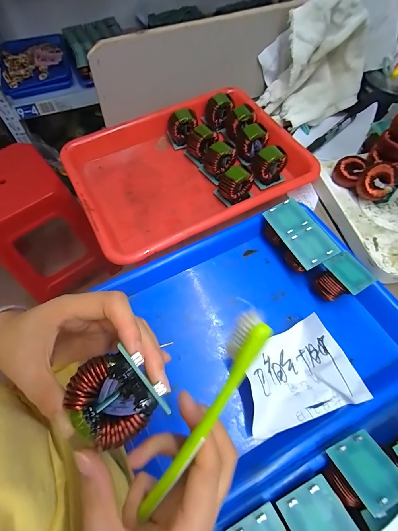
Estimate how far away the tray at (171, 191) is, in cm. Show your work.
Opposite edges: (88, 220), (286, 129)
Physical size ≈ 33.9 cm
Size in pixels = sqrt((286 - 88)^2 + (220 - 129)^2) = 218 px
Focal length ≈ 260 px
Distance from the camera = focal length * physical size / size in pixels = 260 * 33.9 / 218 = 40.4 cm
